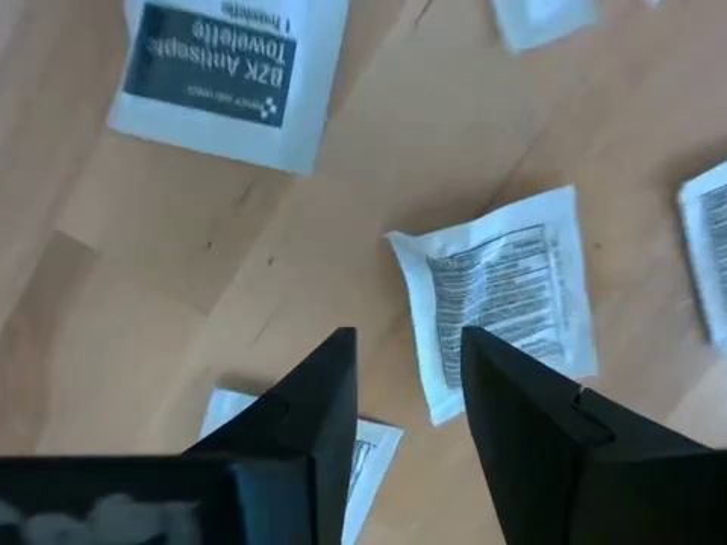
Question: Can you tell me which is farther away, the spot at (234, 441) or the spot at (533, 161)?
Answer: the spot at (533, 161)

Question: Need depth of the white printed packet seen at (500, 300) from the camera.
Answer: 13.3 centimetres

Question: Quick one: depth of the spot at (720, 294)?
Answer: 13.7 centimetres

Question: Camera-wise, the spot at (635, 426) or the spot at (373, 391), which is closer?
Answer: the spot at (635, 426)

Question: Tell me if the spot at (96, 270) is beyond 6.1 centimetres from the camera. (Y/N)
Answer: Y

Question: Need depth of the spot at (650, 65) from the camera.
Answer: 11.8 centimetres

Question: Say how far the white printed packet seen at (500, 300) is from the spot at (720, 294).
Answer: 6.4 centimetres

